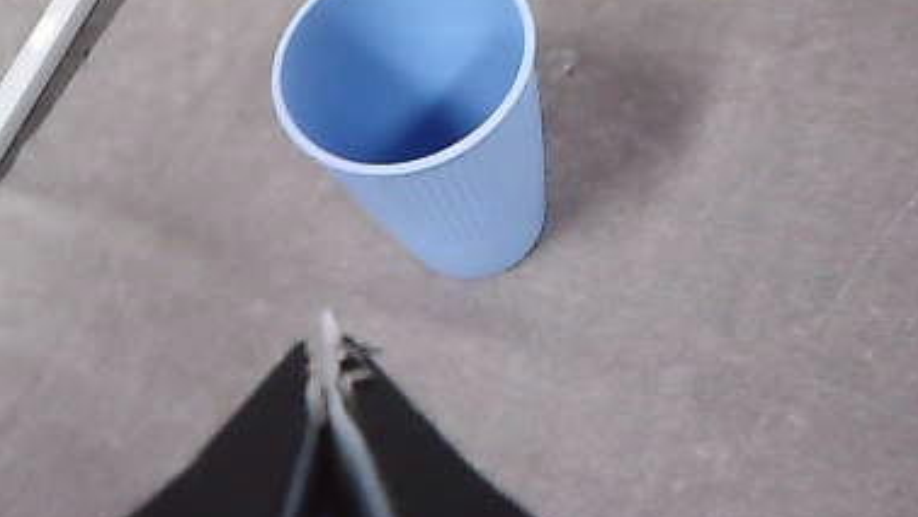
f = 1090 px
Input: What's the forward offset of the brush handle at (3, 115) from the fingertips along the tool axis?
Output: 37.0 cm
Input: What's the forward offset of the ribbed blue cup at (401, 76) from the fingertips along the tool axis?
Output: 26.8 cm
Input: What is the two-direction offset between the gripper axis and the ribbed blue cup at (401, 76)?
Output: right 2.8 cm / down 4.4 cm
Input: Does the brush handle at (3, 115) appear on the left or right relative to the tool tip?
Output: left
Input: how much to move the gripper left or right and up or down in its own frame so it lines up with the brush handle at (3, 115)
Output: left 15.1 cm / down 9.4 cm
